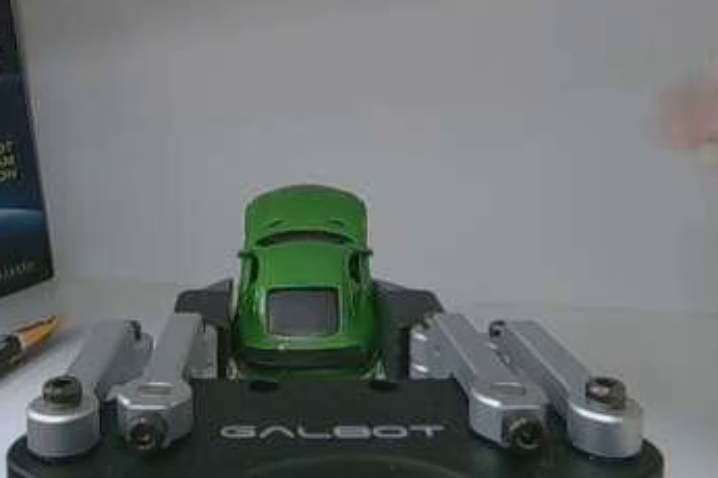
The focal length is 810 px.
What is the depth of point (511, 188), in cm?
36.6
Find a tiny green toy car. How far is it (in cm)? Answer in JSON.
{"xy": [304, 323], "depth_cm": 18.0}
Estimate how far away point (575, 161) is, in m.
0.346
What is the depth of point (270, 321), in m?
0.180
